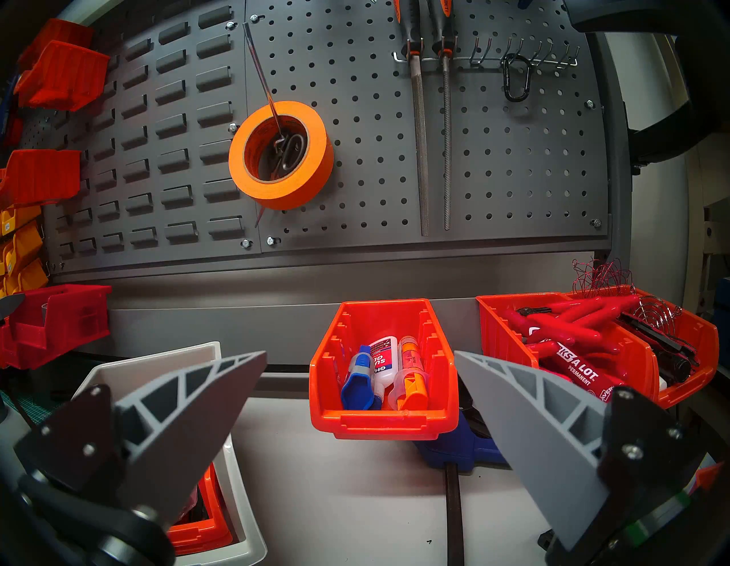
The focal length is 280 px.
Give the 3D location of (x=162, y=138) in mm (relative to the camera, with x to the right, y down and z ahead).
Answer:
(-282, -203, 349)

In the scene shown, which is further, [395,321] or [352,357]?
[395,321]

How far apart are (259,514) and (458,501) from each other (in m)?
0.18

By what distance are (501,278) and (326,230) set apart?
30.8cm

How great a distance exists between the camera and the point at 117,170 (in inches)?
14.42

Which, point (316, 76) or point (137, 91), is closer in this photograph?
point (316, 76)

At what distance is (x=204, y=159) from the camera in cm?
35.0

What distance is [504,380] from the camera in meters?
0.07

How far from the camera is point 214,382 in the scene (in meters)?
0.08

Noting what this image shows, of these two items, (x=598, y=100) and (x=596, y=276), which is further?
(x=596, y=276)

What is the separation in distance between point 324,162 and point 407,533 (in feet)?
1.18

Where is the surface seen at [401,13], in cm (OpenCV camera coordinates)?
(4.6, -30.2, 26.4)

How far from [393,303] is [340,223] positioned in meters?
0.12

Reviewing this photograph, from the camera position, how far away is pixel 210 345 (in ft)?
1.05

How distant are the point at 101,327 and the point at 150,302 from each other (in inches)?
6.54

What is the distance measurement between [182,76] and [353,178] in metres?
0.29

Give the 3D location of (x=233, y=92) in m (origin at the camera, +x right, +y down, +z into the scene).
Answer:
(-0.165, -0.246, 0.328)

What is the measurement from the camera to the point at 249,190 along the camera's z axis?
28.8 cm

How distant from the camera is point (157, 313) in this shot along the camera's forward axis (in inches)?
14.66

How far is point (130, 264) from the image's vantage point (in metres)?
0.40

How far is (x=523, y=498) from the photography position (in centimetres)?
21.5
